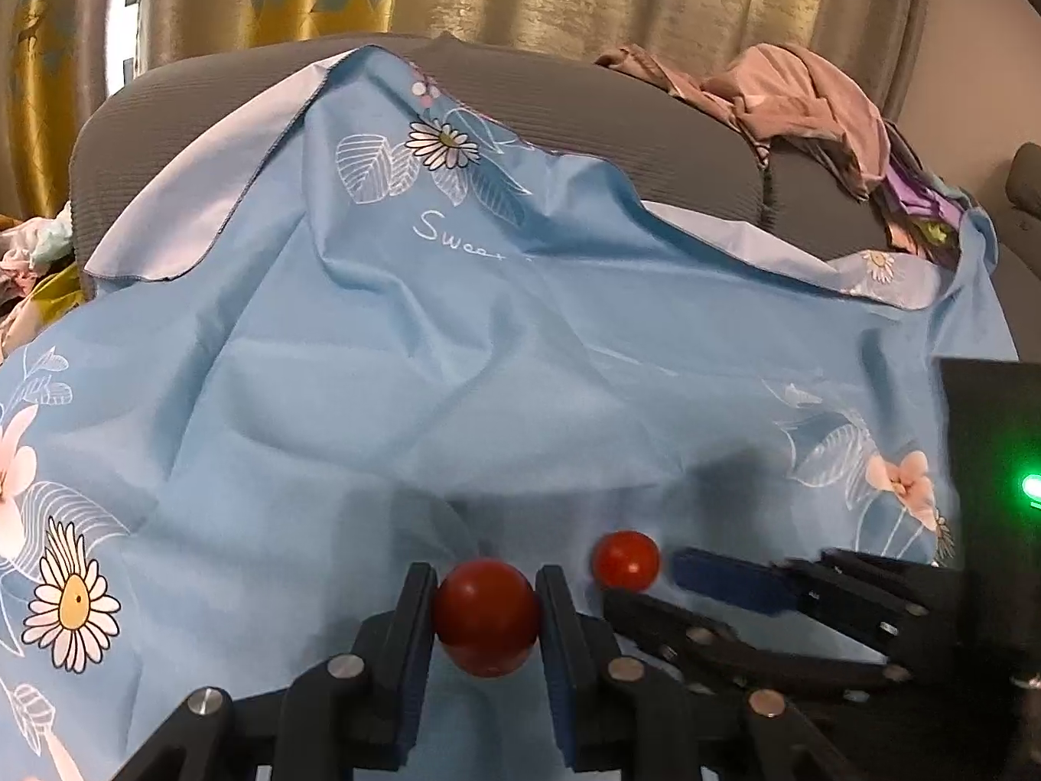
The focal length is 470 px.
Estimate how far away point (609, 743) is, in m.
0.06
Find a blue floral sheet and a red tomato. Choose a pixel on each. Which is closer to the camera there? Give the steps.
Blue floral sheet: at (373, 335), depth ≈ 26.8 cm
Red tomato: at (488, 615), depth ≈ 10.2 cm
Compare the depths: 10.2 < 26.8
Answer: red tomato
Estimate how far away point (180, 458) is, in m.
0.18
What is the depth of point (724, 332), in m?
0.35
